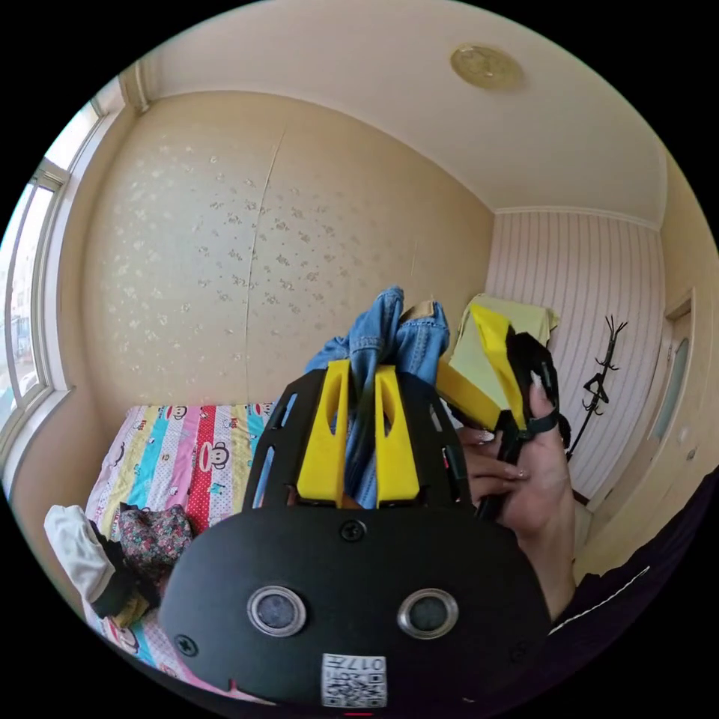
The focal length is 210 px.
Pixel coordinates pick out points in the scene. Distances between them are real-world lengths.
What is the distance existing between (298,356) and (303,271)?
0.614 metres

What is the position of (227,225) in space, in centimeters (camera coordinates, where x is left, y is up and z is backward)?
(87.3, 90.3, -99.7)

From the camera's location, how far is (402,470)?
0.222ft

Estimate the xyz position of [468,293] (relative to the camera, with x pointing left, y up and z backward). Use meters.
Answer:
(-1.285, 0.893, -2.325)

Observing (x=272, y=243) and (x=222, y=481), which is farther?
(x=272, y=243)

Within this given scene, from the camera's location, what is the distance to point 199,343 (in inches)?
44.57

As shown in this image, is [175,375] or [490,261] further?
[490,261]

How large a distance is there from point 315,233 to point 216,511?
1.725 m

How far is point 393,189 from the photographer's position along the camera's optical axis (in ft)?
4.882

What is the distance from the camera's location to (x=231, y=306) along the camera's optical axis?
1181 millimetres

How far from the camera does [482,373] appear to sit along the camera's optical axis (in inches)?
78.17

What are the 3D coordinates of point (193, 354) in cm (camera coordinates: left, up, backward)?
(112.9, 8.0, -113.0)

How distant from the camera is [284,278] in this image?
4.293 feet

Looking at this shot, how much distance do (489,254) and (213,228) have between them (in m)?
3.104

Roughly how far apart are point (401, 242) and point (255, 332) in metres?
1.433

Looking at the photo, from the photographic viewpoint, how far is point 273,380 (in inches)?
58.42

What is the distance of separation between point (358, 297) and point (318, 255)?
457 mm

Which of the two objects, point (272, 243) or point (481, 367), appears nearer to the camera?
point (272, 243)

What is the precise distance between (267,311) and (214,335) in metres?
0.388

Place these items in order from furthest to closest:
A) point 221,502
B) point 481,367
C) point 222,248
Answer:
point 481,367 > point 222,248 > point 221,502

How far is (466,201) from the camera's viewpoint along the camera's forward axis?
1941 millimetres

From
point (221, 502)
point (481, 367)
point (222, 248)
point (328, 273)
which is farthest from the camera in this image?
point (481, 367)

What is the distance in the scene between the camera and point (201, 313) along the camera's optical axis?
3.560 ft
